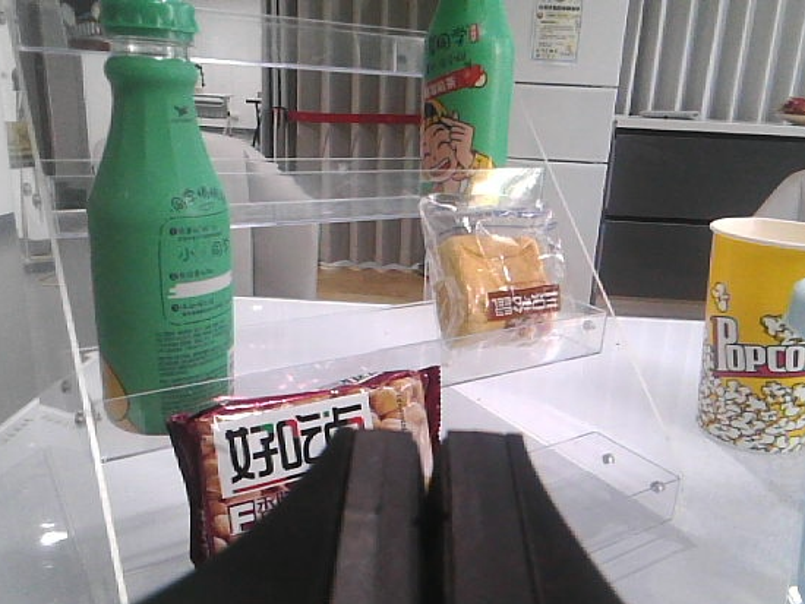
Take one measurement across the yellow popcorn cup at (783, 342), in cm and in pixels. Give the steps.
Actual span ≈ 19.4 cm
Endpoints: (774, 452), (795, 221)
Apparent span = √((795 - 774)² + (452 - 221)²) = 232 px
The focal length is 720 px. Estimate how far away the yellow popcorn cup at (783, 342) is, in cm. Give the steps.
Distance = focal length × actual span / apparent span = 720 × 19.4 / 232 = 60.2 cm
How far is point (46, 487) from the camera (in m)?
0.49
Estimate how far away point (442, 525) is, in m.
0.09
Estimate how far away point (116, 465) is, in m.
0.53
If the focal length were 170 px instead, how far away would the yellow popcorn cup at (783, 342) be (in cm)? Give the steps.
Distance = focal length × actual span / apparent span = 170 × 19.4 / 232 = 14.2 cm
